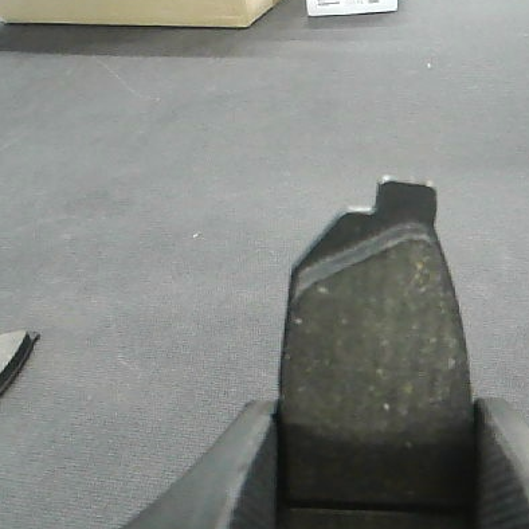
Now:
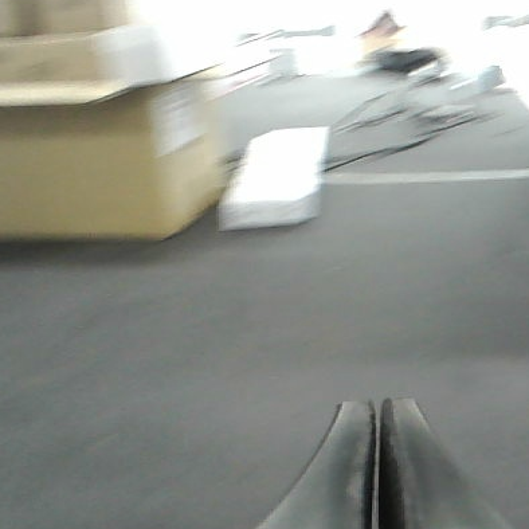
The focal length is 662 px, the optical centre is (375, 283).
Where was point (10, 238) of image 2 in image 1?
[88, 22]
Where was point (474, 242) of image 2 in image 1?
out of view
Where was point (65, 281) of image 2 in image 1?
[146, 70]
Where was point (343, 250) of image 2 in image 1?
[439, 44]
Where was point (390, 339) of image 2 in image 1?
[490, 145]
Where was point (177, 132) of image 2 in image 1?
out of view
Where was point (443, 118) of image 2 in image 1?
out of view
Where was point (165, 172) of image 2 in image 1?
out of view
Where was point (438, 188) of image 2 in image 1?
out of view
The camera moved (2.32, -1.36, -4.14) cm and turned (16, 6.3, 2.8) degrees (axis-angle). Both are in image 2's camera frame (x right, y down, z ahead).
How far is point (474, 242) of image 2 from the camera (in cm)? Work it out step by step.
In image 1: out of view, so can't triangulate
Depth by eye ≈ 101.5 cm
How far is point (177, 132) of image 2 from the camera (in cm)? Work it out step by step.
In image 1: out of view, so can't triangulate
Depth by eye ≈ 110.4 cm
